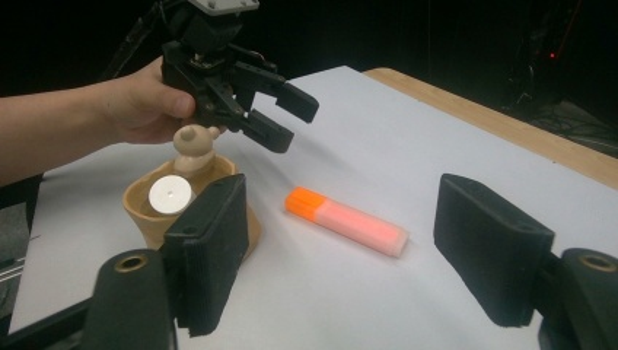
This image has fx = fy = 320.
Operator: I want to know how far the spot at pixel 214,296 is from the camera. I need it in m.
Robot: 0.071 m
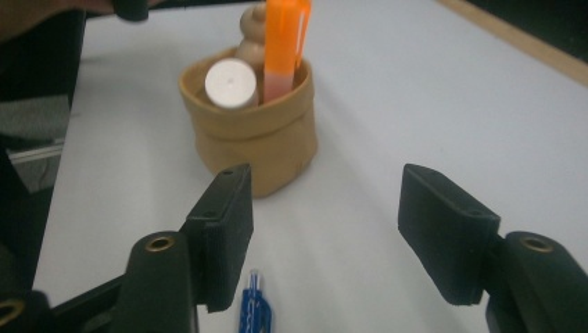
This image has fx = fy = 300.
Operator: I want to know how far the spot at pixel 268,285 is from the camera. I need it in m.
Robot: 0.169 m
